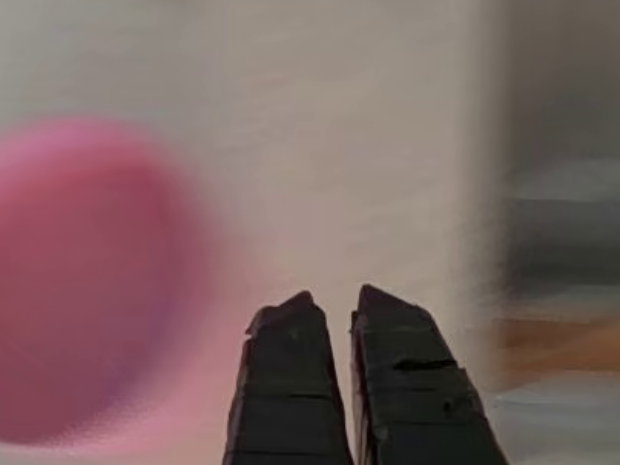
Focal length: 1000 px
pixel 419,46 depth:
38.2 cm
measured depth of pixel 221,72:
40.0 cm
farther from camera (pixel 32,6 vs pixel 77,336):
pixel 32,6
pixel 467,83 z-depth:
37.2 cm
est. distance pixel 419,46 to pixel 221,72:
7.7 cm
